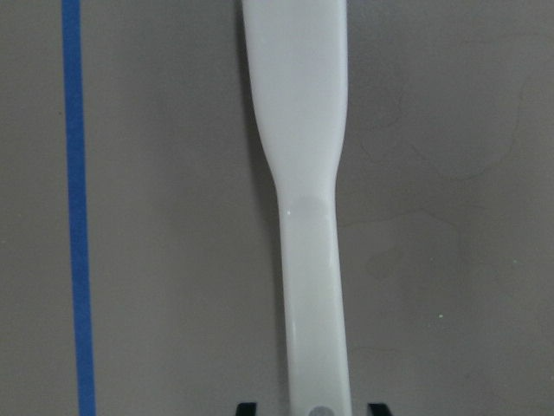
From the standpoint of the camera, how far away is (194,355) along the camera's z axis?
22.5 cm

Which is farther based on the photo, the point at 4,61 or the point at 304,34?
the point at 4,61

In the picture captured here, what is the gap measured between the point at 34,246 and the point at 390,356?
207 mm

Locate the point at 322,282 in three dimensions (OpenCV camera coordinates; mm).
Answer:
(20, 35, 184)

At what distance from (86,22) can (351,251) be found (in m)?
0.186

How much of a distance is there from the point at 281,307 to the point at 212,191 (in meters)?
0.074

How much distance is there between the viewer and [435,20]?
0.204m

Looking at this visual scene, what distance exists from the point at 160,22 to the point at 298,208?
0.403 ft

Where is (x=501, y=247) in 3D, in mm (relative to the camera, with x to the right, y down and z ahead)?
(118, 22, 212)

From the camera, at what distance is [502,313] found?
0.704 feet

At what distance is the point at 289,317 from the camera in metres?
0.185

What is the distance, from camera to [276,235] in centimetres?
21.7

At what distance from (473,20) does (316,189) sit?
12.0 cm

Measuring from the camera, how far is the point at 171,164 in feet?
0.710

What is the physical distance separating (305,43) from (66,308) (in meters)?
0.193

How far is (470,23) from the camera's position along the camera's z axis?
0.203 meters

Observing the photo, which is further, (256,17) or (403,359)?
(403,359)

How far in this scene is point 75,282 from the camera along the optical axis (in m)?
0.224

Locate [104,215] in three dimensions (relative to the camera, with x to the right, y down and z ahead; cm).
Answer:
(-9.6, 0.5, 22.0)

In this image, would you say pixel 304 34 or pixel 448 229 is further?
pixel 448 229

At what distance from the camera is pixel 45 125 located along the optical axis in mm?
217
